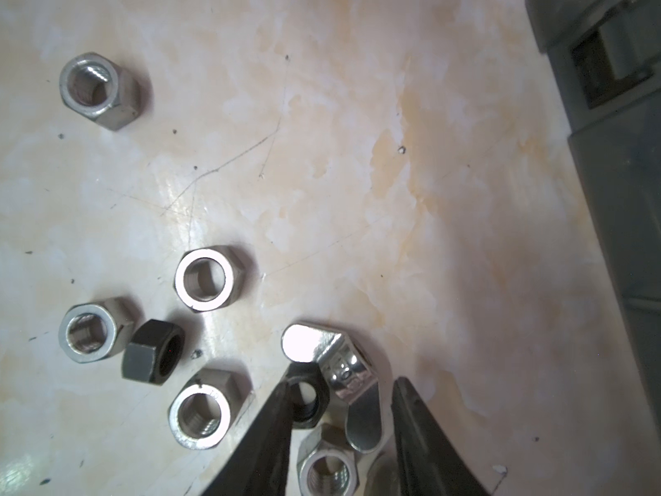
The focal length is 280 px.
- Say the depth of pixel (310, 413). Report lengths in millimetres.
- about 117 millimetres
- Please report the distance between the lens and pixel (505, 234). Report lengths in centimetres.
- about 12.7 centimetres
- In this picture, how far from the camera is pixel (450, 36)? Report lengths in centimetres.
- about 12.7 centimetres
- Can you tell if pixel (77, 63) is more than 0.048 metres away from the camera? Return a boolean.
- true
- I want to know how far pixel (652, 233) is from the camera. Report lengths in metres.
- about 0.102 metres
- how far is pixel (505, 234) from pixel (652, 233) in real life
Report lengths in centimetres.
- about 4.9 centimetres
